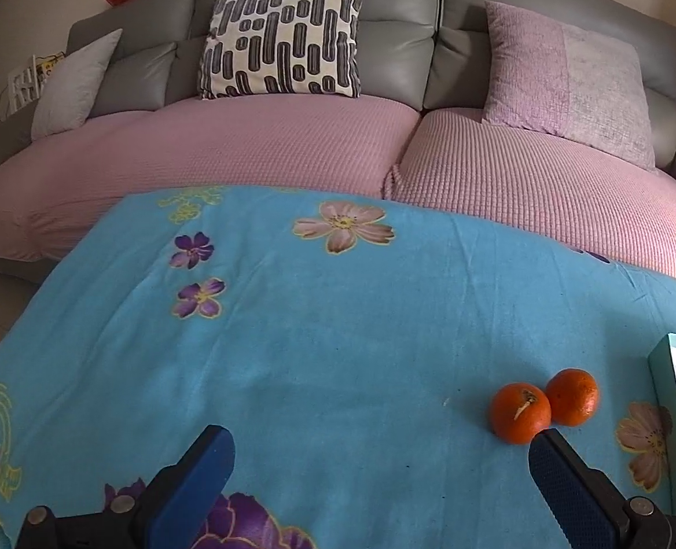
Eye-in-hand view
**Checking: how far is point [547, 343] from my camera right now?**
about 21.8 cm

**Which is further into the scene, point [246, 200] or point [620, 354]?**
point [246, 200]

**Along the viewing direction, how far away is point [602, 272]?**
about 27.6 cm

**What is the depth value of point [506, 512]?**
about 13.6 cm

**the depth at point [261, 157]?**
about 46.7 cm

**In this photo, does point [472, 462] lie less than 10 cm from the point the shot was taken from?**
no

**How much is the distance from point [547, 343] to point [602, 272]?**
about 13.4 cm

